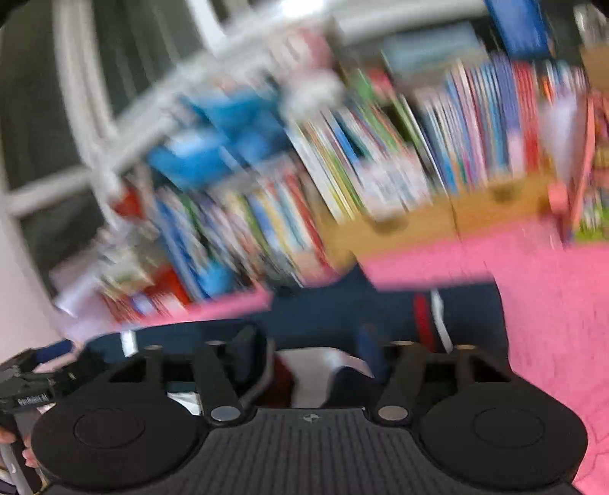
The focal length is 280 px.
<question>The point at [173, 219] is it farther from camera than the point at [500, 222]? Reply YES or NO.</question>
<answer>YES</answer>
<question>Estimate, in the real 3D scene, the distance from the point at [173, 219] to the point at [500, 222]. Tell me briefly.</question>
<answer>It comes to 694 mm.</answer>
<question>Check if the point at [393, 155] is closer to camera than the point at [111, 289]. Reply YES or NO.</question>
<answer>YES</answer>
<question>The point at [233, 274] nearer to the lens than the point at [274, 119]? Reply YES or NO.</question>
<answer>NO</answer>
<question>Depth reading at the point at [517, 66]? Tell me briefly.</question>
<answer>It's 344 mm away.</answer>
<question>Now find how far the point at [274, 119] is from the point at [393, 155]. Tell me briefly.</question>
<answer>Around 252 mm, point to point.</answer>
